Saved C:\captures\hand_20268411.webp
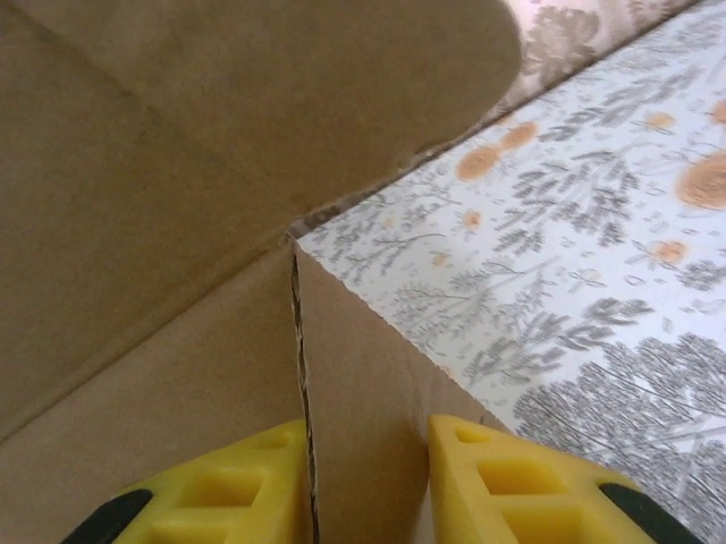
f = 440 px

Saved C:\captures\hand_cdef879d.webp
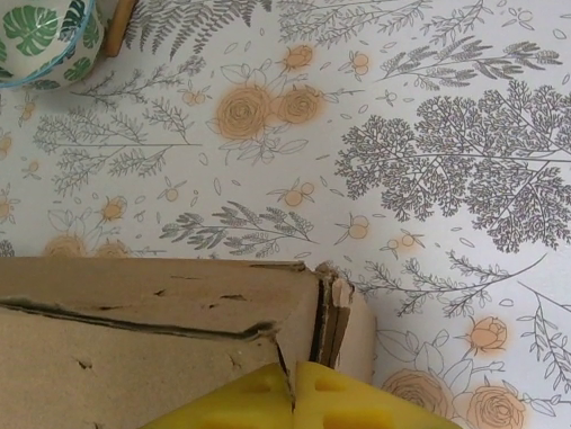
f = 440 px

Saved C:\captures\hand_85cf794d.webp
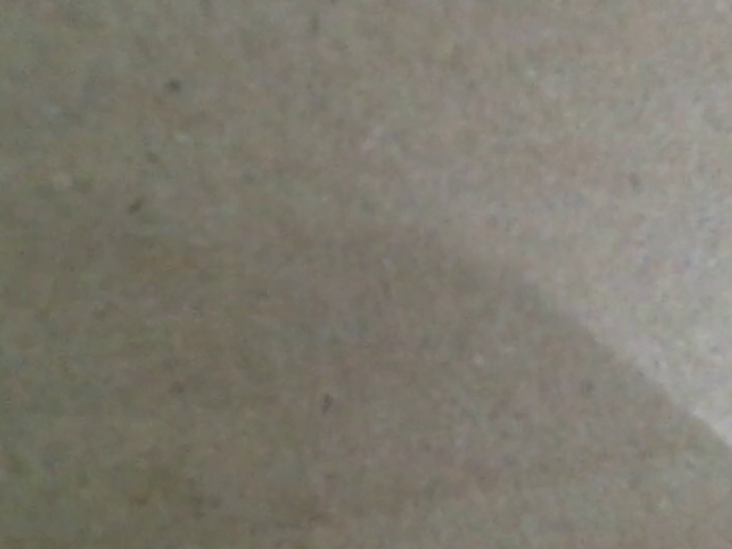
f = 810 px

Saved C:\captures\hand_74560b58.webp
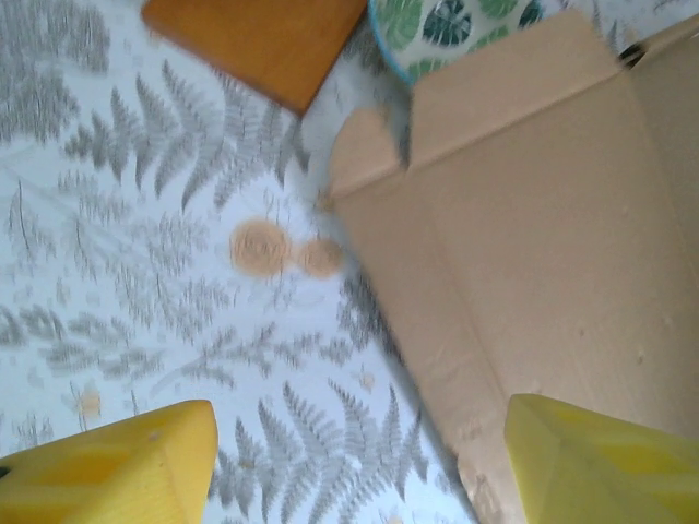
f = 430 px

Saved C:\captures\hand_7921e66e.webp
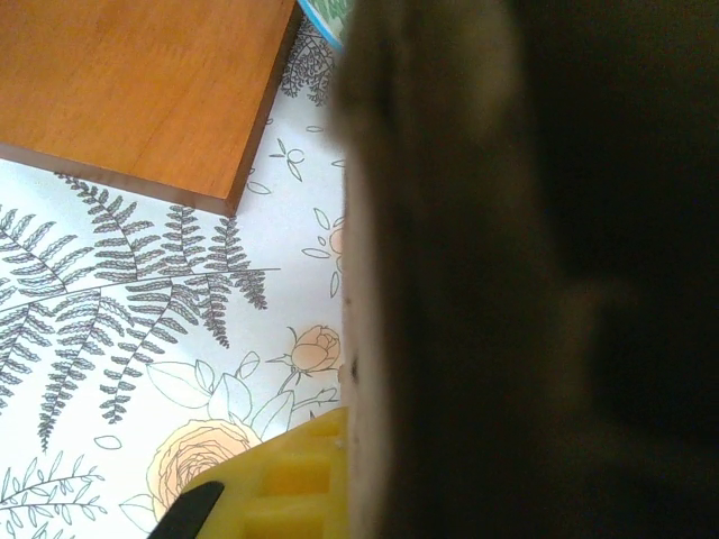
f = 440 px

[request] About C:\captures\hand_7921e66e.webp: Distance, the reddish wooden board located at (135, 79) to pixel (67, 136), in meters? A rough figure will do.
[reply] 0.03 metres.
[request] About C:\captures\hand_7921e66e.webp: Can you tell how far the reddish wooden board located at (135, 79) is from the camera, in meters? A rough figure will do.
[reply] 0.16 metres.
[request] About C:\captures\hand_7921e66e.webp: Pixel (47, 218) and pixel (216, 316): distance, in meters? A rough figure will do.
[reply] 0.07 metres.
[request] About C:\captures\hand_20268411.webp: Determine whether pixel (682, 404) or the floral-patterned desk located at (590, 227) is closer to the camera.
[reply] Pixel (682, 404).
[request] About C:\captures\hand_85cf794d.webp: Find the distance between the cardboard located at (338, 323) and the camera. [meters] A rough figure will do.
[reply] 0.05 metres.
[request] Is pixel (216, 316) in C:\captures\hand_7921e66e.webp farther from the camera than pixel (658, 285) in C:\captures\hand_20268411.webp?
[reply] Nope.
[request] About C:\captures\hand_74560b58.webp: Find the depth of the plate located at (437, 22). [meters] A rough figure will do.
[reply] 0.32 metres.
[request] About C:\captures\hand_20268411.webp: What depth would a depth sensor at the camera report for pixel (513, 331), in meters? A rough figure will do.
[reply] 0.27 metres.
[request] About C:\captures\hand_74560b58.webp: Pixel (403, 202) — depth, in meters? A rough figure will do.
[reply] 0.25 metres.
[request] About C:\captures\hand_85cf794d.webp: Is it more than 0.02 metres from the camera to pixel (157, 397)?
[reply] Yep.
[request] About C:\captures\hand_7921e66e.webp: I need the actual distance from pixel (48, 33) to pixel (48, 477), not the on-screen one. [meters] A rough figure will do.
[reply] 0.16 metres.
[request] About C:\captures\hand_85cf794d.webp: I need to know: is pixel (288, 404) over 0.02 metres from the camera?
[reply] Yep.
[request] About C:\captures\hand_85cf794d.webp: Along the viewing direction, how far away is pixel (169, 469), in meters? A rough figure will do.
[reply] 0.05 metres.
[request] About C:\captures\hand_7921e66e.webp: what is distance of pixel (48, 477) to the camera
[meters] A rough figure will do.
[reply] 0.15 metres.
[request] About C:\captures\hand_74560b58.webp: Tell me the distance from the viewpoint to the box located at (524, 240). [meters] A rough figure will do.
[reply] 0.26 metres.
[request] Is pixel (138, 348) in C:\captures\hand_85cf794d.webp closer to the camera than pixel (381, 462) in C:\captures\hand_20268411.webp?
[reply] Yep.
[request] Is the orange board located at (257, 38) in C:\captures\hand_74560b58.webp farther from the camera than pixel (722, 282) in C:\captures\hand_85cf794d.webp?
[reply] Yep.
